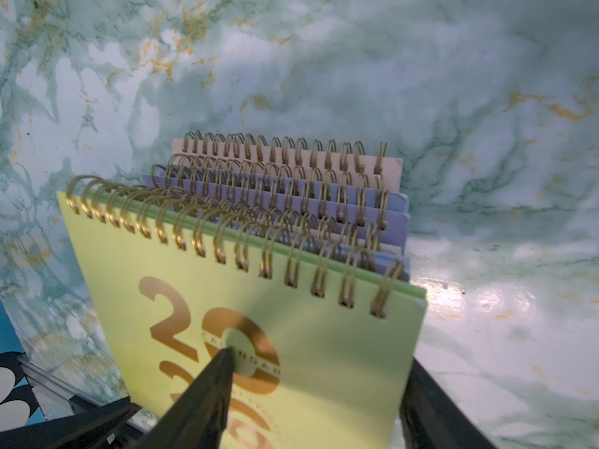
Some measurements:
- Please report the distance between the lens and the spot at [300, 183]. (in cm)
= 12.5
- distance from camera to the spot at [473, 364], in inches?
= 5.5
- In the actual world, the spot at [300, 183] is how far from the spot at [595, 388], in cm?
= 17.1
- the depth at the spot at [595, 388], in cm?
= 11.9
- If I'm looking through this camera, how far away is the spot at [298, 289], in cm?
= 7.8
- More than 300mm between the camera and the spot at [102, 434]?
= no
